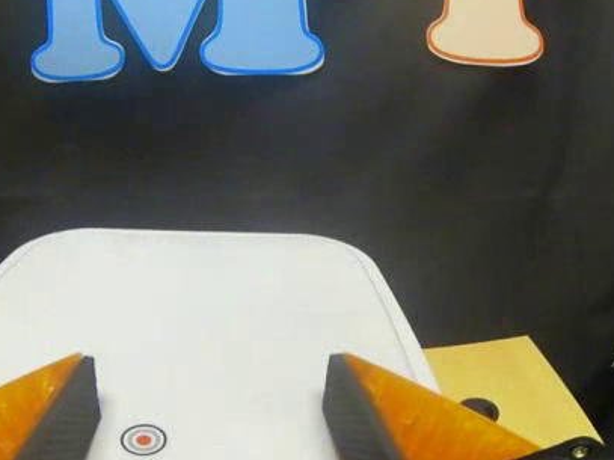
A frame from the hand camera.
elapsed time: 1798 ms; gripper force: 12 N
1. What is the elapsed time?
The elapsed time is 1798 ms.
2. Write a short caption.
A gripper with orange fingers hovers over a rounded white panel on a black surface.
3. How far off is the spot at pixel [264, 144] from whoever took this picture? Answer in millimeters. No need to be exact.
525
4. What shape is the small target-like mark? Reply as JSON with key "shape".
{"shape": "circle"}
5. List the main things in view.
Blue and cream letters, white panel, orange gripper fingers, yellow piece, black cloth-like surface
